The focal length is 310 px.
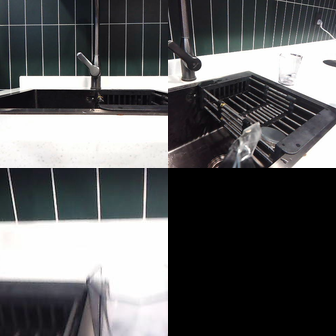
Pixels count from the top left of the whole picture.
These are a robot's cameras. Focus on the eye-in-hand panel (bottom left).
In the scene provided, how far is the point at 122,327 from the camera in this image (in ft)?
0.795

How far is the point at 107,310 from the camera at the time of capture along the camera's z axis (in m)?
0.243

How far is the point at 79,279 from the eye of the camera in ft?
1.518

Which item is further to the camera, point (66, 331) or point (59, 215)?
point (59, 215)

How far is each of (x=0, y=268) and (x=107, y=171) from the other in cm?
24.3

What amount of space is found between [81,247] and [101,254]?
0.131ft

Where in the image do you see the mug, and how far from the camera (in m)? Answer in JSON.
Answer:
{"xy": [153, 327], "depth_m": 0.238}

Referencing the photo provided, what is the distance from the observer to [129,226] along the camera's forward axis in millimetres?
536

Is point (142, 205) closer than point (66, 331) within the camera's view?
No

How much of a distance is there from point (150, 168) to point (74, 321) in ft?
0.917

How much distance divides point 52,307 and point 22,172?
0.247 meters

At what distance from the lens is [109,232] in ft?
1.783

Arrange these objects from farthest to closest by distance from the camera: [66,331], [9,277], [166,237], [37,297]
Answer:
[166,237], [9,277], [37,297], [66,331]

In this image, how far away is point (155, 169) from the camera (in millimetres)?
505

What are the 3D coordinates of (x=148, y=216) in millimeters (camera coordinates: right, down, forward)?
(110, -60, 536)

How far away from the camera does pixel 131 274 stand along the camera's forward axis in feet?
1.555

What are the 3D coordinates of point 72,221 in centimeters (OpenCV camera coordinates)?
(-2.0, -5.5, 55.6)

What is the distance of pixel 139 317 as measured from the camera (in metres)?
0.233
